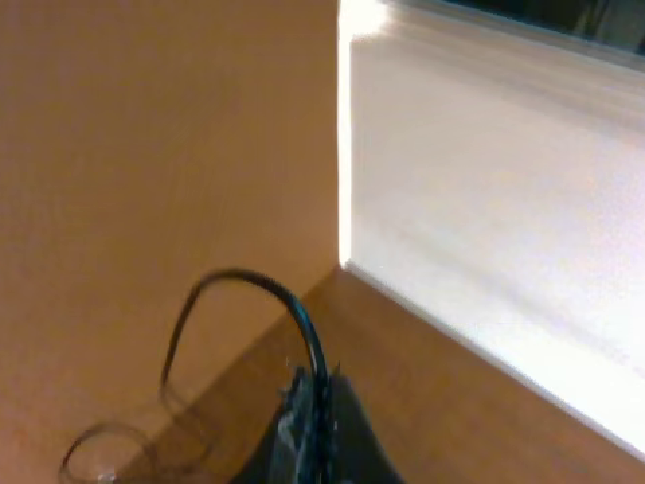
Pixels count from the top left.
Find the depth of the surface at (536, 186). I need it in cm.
40.8

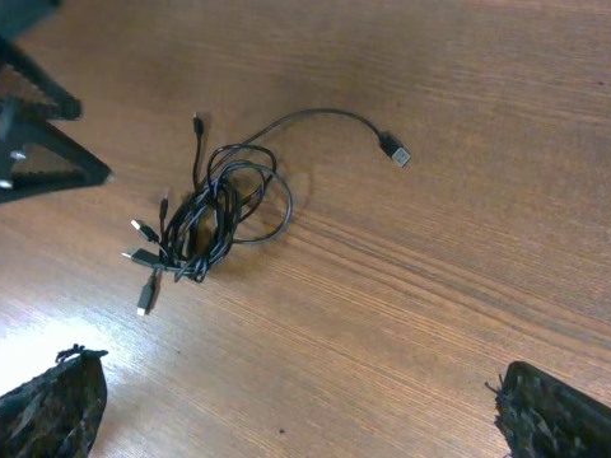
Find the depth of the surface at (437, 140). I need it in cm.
36.4

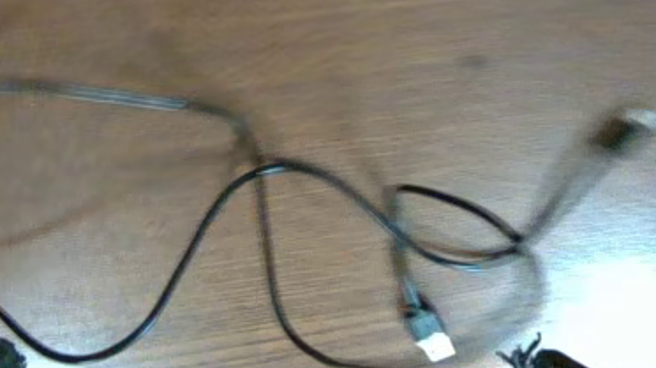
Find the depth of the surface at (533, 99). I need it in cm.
24.3

